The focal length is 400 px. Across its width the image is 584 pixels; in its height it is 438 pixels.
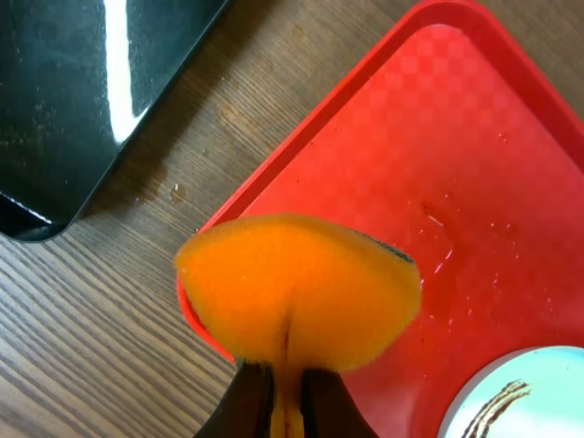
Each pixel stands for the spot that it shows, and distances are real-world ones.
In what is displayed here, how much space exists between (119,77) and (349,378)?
263 millimetres

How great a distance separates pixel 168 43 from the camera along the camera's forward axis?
25.7cm

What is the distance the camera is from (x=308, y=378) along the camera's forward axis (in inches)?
2.84

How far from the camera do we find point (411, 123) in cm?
28.8

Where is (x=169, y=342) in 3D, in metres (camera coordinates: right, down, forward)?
(-0.084, 0.085, 0.270)

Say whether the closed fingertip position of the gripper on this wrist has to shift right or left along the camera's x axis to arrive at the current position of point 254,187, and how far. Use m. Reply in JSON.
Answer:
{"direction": "left", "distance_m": 0.024}

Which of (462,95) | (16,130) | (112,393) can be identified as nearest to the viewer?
(16,130)

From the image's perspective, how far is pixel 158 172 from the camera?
0.263 meters

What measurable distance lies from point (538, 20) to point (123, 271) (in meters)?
0.361

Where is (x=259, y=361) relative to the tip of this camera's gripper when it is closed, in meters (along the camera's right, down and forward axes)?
(-0.005, -0.005, -0.015)

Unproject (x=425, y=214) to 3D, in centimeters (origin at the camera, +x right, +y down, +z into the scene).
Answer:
(9.9, -0.3, 29.4)

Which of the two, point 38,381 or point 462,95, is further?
point 462,95

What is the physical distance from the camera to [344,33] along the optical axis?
11.00 inches

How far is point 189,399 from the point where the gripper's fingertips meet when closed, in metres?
0.214

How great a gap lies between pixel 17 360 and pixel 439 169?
0.320 m

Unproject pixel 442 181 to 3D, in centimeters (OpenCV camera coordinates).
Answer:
(11.2, -2.8, 29.5)

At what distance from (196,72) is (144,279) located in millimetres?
143

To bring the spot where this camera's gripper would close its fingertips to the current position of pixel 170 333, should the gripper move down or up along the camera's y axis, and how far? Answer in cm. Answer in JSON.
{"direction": "down", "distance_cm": 4.5}

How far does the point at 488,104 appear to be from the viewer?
0.297 m

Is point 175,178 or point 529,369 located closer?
point 175,178

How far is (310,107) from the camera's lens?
27.8 cm

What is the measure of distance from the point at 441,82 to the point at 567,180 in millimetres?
132

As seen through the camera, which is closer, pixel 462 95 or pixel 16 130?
pixel 16 130

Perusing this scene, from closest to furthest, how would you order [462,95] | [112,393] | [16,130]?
1. [16,130]
2. [112,393]
3. [462,95]

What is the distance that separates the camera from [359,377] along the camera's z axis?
293 mm

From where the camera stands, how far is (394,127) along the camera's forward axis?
0.939 feet

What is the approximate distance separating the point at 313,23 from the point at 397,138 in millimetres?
100
